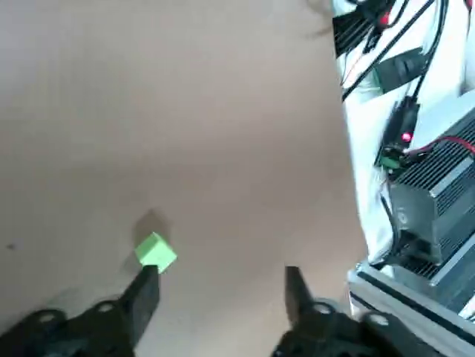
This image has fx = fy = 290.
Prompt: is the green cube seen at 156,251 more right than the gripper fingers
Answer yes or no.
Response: no

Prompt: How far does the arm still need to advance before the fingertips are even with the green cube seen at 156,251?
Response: Around 3.9 centimetres to go.

